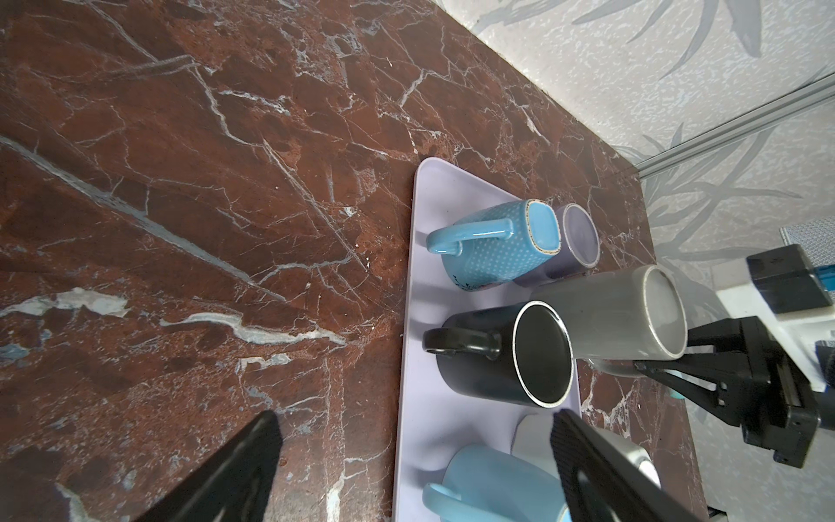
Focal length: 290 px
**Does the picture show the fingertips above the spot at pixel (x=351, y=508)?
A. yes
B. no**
A.

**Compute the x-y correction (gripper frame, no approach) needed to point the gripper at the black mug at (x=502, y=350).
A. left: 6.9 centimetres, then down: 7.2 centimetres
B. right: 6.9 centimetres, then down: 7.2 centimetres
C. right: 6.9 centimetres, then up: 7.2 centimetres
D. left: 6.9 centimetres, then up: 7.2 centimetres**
B.

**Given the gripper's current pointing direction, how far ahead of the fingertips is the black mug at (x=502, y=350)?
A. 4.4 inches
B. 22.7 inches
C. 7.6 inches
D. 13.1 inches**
A.

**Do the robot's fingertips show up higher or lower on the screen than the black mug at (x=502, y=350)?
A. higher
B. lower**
B.

